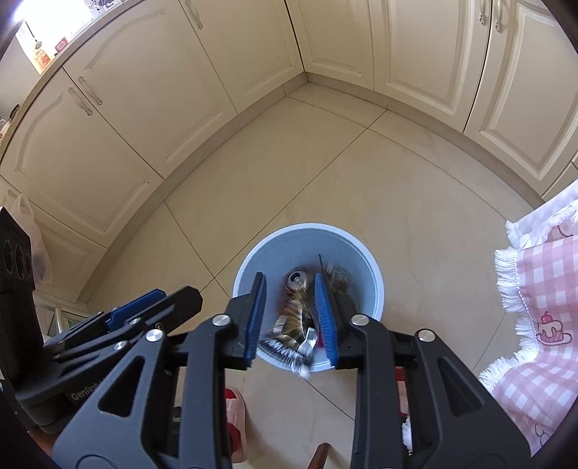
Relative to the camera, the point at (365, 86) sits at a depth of 0.80 m.
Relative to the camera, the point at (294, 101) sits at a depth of 0.99 m.
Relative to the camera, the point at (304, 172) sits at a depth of 0.77 m.
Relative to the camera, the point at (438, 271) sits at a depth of 0.51 m.
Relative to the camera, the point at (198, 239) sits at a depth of 0.75 m.
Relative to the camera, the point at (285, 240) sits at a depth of 0.40 m.
